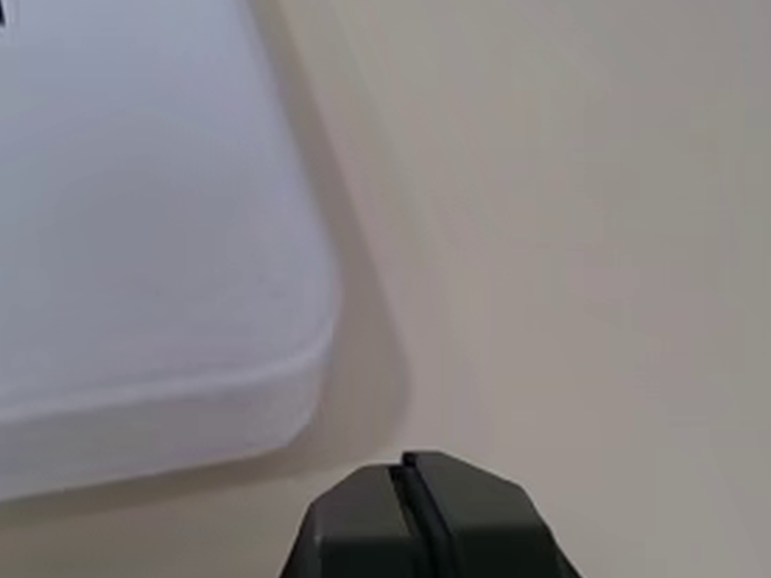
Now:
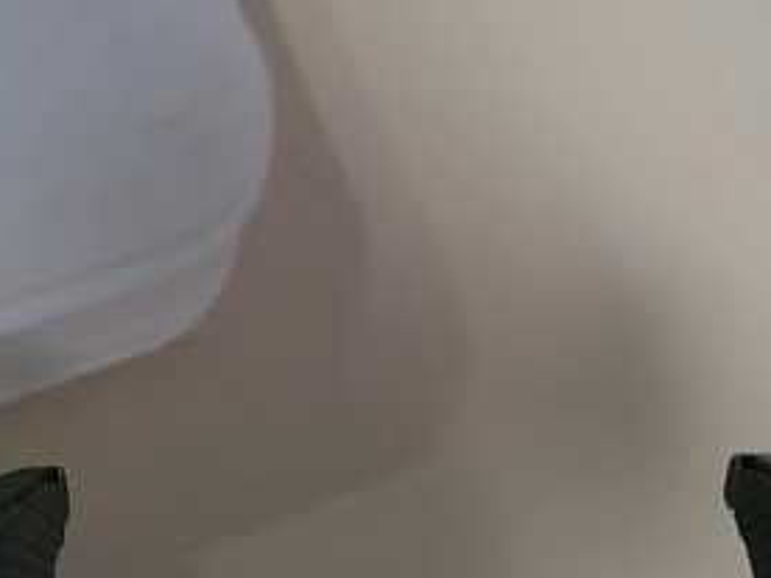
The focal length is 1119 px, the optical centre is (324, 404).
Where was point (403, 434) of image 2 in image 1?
out of view
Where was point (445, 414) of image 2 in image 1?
out of view
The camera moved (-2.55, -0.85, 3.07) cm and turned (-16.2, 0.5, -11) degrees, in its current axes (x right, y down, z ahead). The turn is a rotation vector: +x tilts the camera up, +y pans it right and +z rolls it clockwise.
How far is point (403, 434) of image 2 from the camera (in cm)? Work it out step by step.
Same point in image 1: out of view, so can't triangulate
Estimated depth ≈ 12.4 cm
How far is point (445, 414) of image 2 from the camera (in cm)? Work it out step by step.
Same point in image 1: out of view, so can't triangulate
Estimated depth ≈ 12.5 cm
